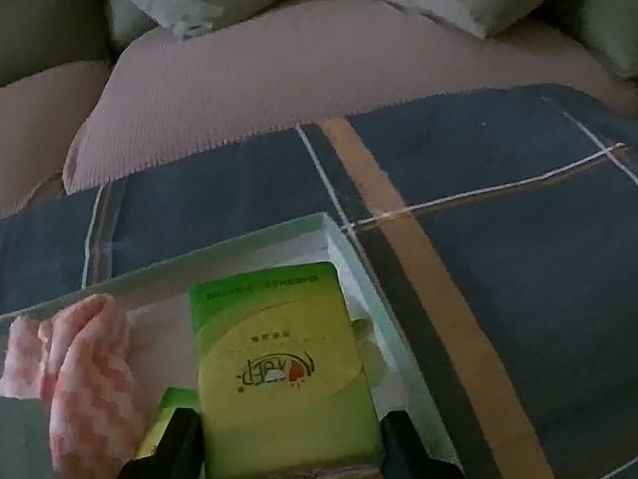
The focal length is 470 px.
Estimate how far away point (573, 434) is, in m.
0.196
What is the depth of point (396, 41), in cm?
49.3
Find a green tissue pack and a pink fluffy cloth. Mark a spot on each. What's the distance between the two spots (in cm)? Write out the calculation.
Green tissue pack: pixel (283, 387), depth: about 11.3 cm
Pink fluffy cloth: pixel (69, 360), depth: about 21.8 cm
Difference in the image plane: about 11.0 cm
Depth difference = 21.8 - 11.3 = 10.5 cm
Total distance = sqrt(difference in the image plane^2 + depth difference^2) = sqrt(11.0^2 + 10.5^2) = 15.2 cm
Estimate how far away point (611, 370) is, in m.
0.208
